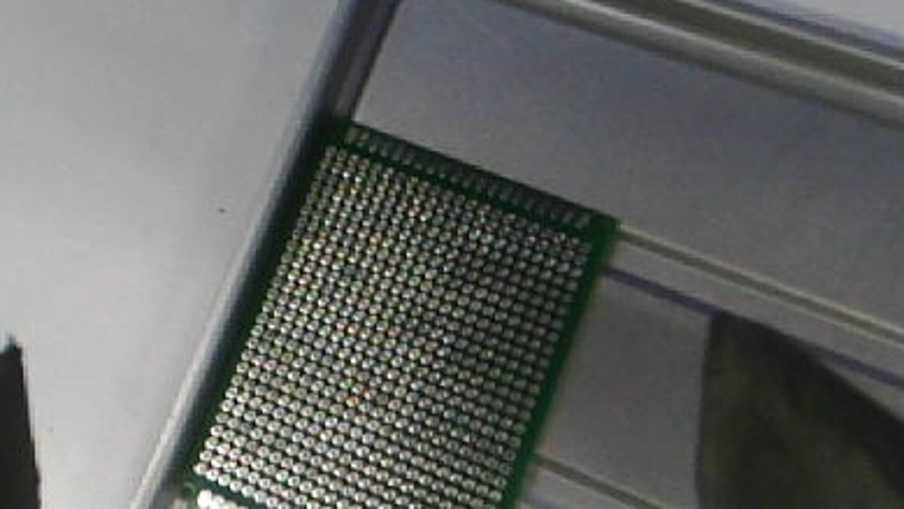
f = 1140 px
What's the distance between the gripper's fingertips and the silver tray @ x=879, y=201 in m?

0.136m.

